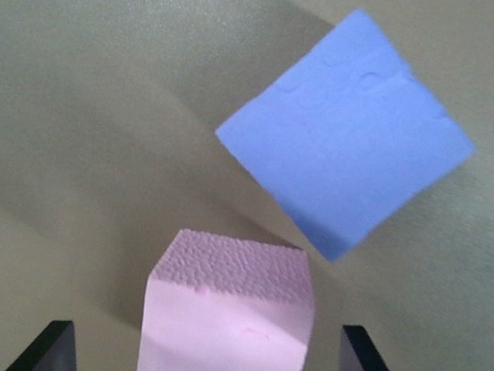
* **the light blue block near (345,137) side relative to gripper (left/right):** right
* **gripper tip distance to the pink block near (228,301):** 2.2 cm
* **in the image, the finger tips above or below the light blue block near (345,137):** below
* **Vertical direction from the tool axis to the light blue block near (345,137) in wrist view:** up
